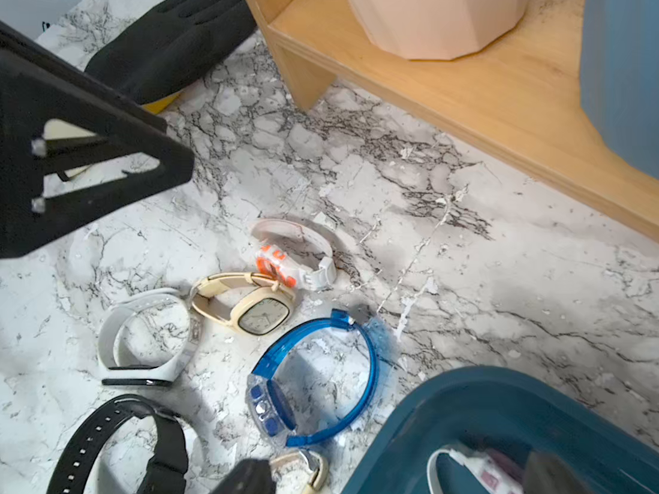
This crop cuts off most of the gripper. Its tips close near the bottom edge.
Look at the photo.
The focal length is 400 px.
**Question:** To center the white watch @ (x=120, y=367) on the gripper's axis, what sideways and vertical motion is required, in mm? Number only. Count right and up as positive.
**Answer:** (-175, -92)

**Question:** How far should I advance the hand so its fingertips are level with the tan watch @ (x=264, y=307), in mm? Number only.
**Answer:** 149

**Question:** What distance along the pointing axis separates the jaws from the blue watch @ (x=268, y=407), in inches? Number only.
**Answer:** 3.8

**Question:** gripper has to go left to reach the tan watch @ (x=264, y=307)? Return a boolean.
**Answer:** True

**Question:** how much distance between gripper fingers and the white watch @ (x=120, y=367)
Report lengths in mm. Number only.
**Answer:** 243

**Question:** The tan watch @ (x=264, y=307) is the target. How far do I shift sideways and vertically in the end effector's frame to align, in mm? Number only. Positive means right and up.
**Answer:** (-77, -53)

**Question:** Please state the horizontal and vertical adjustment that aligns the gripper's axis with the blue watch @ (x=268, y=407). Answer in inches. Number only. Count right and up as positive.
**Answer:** (-2.5, -3.1)

